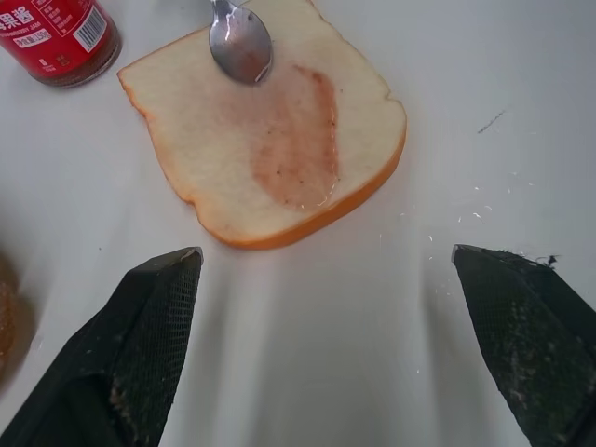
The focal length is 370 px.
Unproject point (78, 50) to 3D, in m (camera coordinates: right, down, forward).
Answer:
(-0.119, -0.096, 0.197)

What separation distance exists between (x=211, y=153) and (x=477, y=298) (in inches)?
4.76

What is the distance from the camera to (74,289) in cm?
16.5

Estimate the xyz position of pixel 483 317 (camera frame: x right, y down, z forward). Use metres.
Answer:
(0.044, 0.021, 0.086)

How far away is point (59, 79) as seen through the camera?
0.206m

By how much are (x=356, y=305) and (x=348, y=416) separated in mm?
38

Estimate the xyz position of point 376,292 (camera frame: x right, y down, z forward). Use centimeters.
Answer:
(2.9, 2.5, 13.8)

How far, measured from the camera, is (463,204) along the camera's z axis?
14.5 centimetres

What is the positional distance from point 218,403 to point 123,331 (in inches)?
3.38

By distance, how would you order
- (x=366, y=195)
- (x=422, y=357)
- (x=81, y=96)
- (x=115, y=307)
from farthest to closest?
(x=81, y=96) → (x=366, y=195) → (x=422, y=357) → (x=115, y=307)

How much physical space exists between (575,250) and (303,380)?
10.8 cm

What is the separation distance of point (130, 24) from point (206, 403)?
0.234m

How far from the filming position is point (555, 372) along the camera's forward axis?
63mm

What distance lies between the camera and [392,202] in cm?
15.2

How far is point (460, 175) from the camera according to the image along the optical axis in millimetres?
150

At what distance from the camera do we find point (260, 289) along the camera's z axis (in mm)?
148

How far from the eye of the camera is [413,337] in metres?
0.129

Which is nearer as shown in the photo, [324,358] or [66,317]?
[324,358]

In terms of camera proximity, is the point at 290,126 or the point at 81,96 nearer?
the point at 290,126

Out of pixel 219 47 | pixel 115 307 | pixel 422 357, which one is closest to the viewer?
pixel 115 307

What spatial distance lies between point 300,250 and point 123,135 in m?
0.123

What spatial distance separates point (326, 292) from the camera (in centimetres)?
14.2

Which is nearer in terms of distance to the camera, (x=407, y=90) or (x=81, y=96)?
(x=407, y=90)
